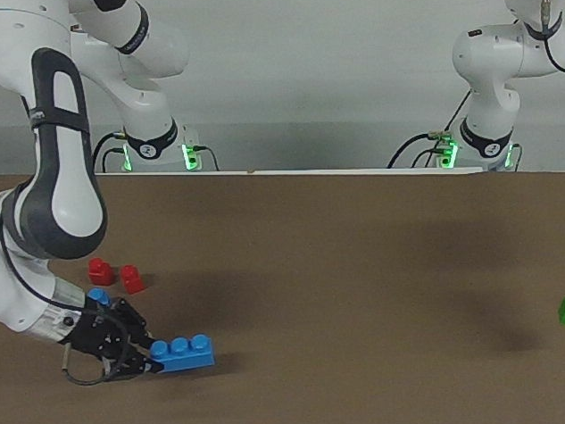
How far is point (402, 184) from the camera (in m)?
1.24
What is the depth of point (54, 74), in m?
0.66
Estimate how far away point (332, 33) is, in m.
1.64
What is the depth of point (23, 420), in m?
0.90
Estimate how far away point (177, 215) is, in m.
1.17
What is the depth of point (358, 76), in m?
1.77
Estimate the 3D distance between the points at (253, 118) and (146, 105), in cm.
71.2
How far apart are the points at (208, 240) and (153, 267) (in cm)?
12.3
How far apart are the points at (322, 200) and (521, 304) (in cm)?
46.8
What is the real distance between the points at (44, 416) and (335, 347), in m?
0.50
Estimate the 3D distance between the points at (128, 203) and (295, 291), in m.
0.43
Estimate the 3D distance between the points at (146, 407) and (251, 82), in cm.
120.0
